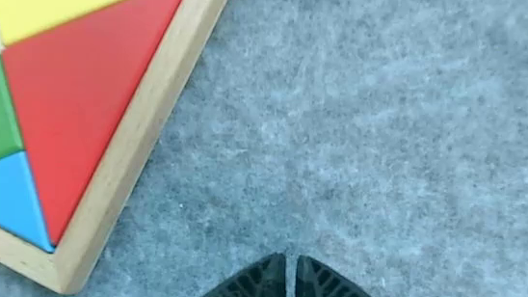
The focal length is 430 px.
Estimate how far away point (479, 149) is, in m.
0.139
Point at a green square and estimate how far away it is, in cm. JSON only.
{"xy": [7, 136], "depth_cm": 13.9}
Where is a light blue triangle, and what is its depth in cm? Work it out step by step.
Location: (17, 213)
Endpoints: (1, 159), (24, 239)
Size in the image = √((24 - 1)² + (239 - 159)²) = 83 px
True size ≈ 2.7 cm
Depth = focal length × true size / size in the image = 430 × 2.7 / 83 = 14.0 cm
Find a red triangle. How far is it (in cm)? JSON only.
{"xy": [73, 75], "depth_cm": 14.0}
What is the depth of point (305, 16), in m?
0.149
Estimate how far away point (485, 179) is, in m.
0.137
